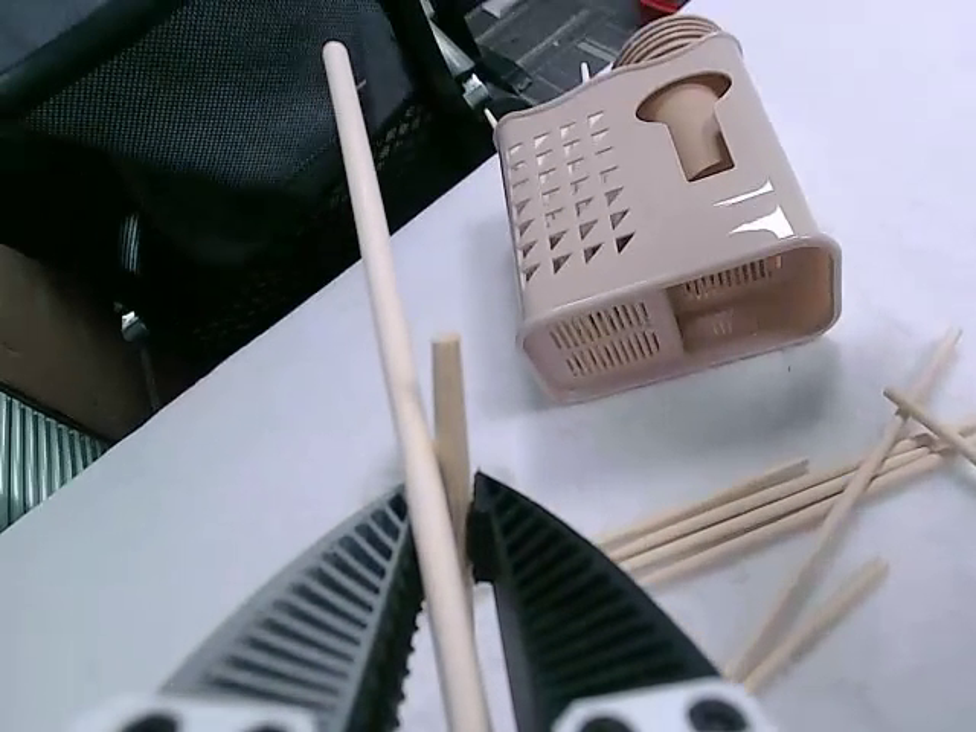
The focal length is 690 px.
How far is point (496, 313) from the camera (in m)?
0.384
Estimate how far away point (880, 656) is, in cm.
24.1
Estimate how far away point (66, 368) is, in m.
0.790
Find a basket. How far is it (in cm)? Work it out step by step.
Location: (656, 260)
Opposite edges: (518, 285), (784, 155)
Apparent size = √((784 − 518)² + (285 − 155)²) = 296 px
Physical size ≈ 12.3 cm
Depth = focal length × physical size / apparent size = 690 × 12.3 / 296 = 28.7 cm
